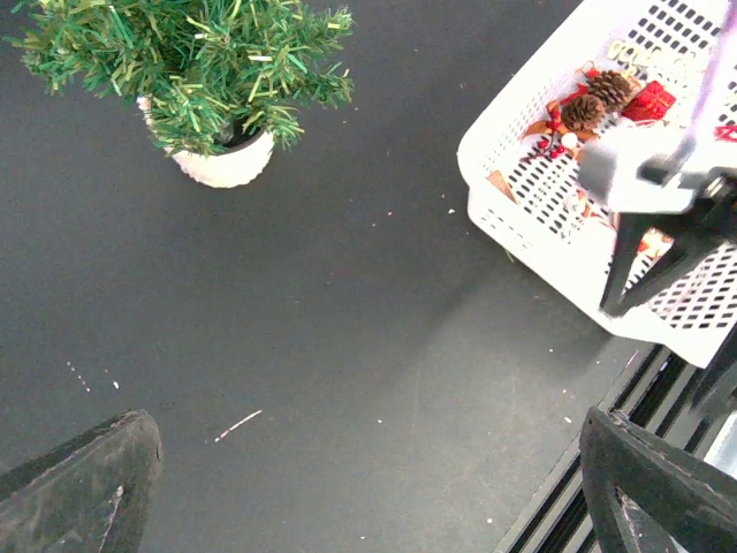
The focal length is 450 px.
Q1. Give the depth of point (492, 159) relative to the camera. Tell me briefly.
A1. The camera sees point (492, 159) at a depth of 0.424 m.

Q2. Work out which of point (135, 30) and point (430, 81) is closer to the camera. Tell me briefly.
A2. Comparing point (135, 30) and point (430, 81), the smaller distance from the camera belongs to point (135, 30).

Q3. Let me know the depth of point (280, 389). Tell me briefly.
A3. Point (280, 389) lies at roughly 0.376 m from the camera.

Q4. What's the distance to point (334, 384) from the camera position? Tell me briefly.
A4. The distance from the camera to point (334, 384) is 0.384 m.

